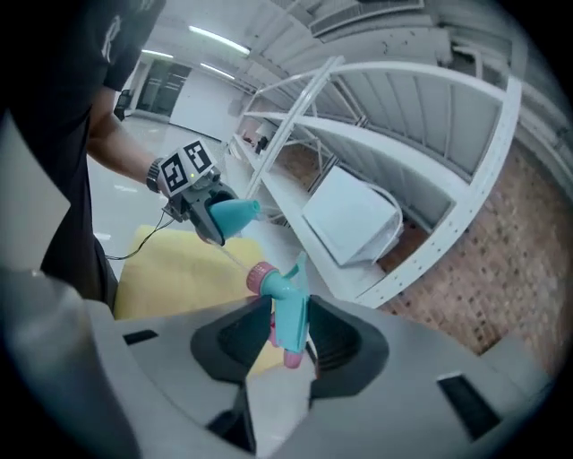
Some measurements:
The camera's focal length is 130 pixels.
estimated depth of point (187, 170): 16.8 cm
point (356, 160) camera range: 78.7 cm
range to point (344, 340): 6.4 cm
